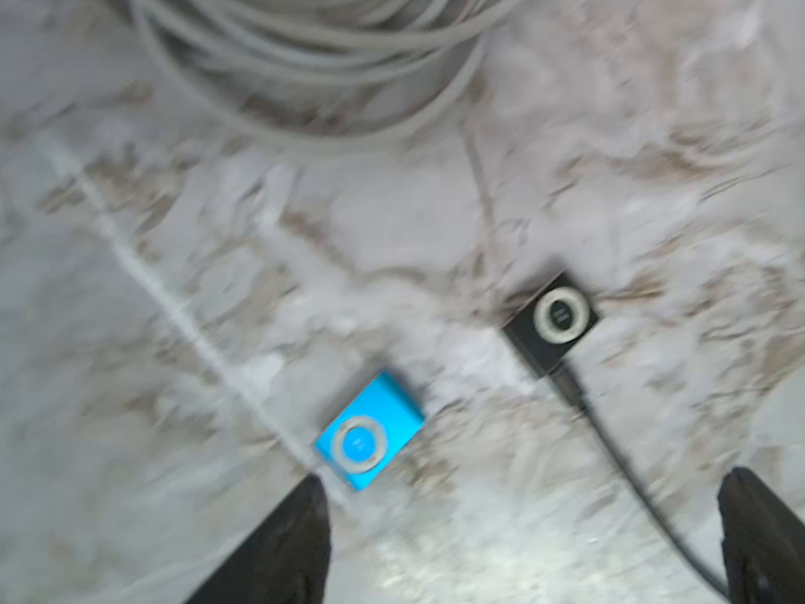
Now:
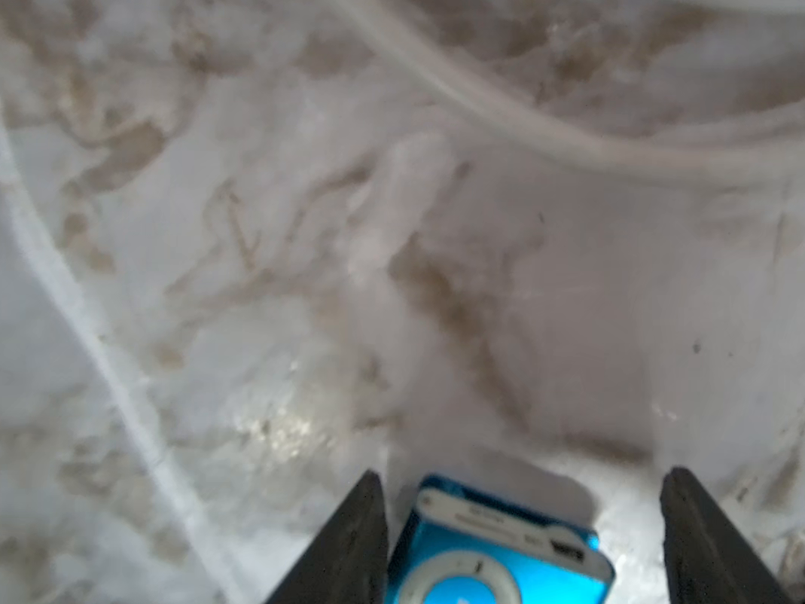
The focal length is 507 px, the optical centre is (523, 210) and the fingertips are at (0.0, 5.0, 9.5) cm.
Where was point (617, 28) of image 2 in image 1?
[345, 102]
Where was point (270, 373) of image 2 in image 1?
[238, 283]
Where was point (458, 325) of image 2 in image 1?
[314, 237]
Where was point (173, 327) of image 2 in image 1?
[192, 276]
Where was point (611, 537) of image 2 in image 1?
[413, 311]
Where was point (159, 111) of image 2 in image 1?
[169, 189]
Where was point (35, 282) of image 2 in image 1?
[128, 274]
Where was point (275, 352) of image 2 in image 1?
[239, 273]
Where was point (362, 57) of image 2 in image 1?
[247, 142]
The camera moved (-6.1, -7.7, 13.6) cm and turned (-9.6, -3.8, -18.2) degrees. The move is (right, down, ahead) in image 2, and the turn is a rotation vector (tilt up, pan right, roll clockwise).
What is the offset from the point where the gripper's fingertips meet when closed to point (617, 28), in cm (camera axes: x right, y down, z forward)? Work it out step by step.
In image 1: (345, 102)
Lens distortion: small
Corrected for the turn = (345, 102) rotated by (9.6, 3.8, 18.2) degrees = (430, -35)
Shift in x = 430 - 617 = -187 px
Pixels from centre = 430 - 523 = -93 px
Depth = (focal length × move right - pixels from centre × move ahead) / shift = (507 × (-6.1) - (-93) × 13.6) / (-187) = (-3092.7 - (-1264.8)) / (-187) = -1827.9 / (-187) = 9.8 cm
Right of the camera ≈ 1.8 cm
Down from the camera ≈ -3.3 cm
Offset = (right, down, depth) - fingertips = (1.8, -3.3, 9.8) - (0.0, 5.0, 9.5) = (1.8, -8.3, 0.3) cm
If I closed now, would that point be between the fingertips? no
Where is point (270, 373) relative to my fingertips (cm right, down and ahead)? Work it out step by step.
In image 1: (238, 283)
Lens distortion: small
Corrected for the turn = (238, 283) rotated by (9.6, 3.8, 18.2) degrees = (284, 113)
Shift in y = 113 - 373 = -260 px
Pixels from centre = 113 - 210 = -97 px
Depth = (focal length × move down - pixels from centre × move ahead) / shift = (507 × (-7.7) - (-97) × 13.6) / (-260) = (-3903.9 - (-1319.2)) / (-260) = -2584.7 / (-260) = 9.9 cm
Right of the camera ≈ -4.9 cm
Down from the camera ≈ 3.0 cm
Offset = (right, down, depth) - fingertips = (-4.9, 3.0, 9.9) - (0.0, 5.0, 9.5) = (-4.9, -2.0, 0.4) cm
If I closed now, would that point be between the fingertips? maybe
